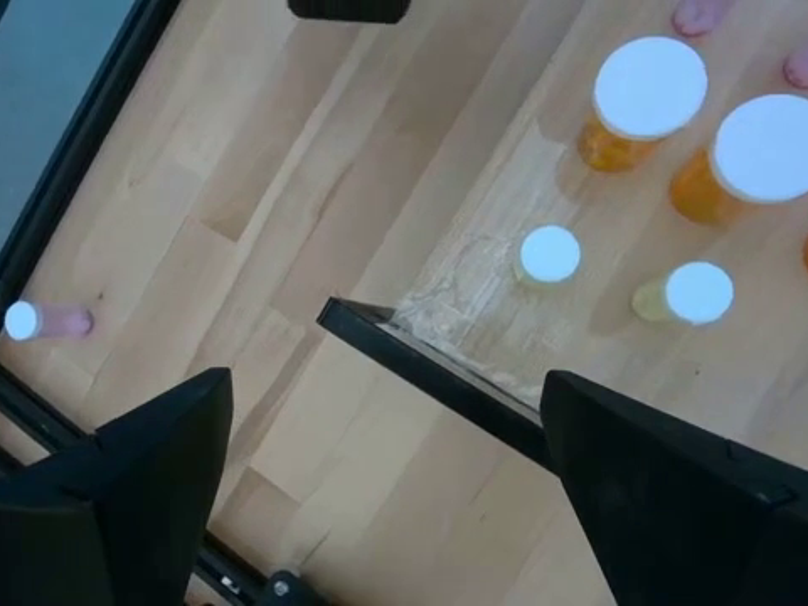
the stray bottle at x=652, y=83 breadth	44mm
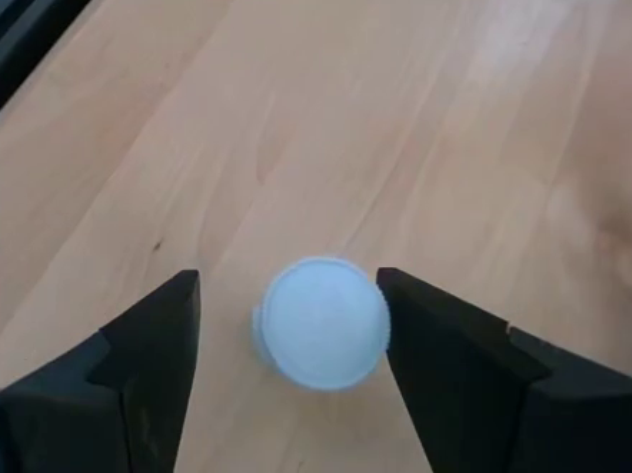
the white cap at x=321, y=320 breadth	25mm
